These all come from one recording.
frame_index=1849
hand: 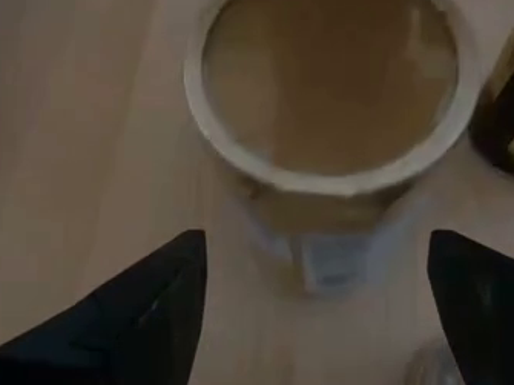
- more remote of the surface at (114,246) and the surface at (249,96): the surface at (114,246)
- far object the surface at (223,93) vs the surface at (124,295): the surface at (223,93)
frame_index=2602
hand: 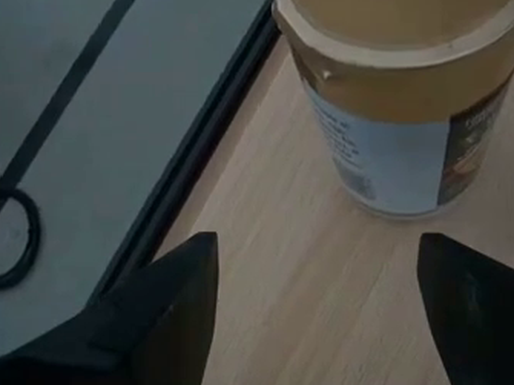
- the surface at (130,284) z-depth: 8.0 cm
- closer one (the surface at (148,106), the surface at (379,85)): the surface at (379,85)
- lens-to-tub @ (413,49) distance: 9.8 cm
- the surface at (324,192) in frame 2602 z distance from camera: 20.6 cm
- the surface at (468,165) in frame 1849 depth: 20.2 cm
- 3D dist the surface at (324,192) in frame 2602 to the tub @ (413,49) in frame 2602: 11.3 cm
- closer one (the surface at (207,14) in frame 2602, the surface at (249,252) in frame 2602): the surface at (249,252) in frame 2602
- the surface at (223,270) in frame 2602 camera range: 20.9 cm
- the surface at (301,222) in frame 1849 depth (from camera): 9.9 cm
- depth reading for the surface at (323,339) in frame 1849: 18.3 cm
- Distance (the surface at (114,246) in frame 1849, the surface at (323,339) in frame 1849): 9.0 cm
